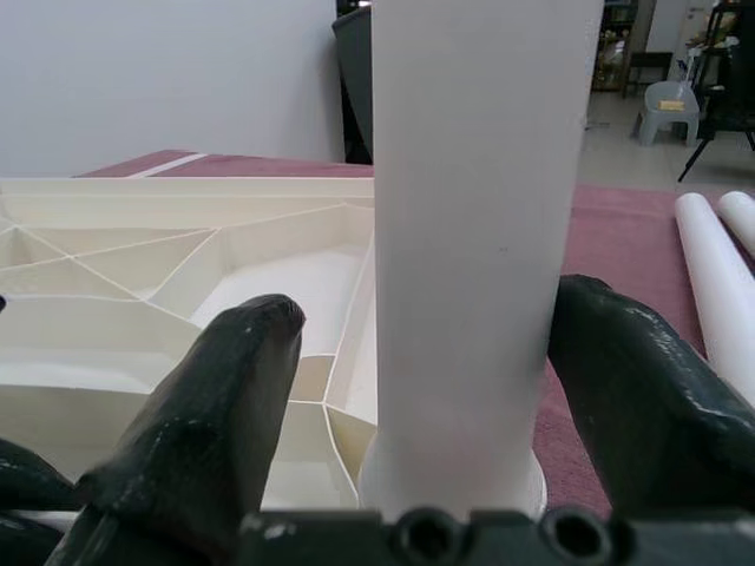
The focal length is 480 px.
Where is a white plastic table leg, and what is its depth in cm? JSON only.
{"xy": [480, 91], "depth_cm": 7.5}
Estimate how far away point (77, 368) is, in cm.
20.8
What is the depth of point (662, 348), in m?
0.07
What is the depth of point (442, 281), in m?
0.08
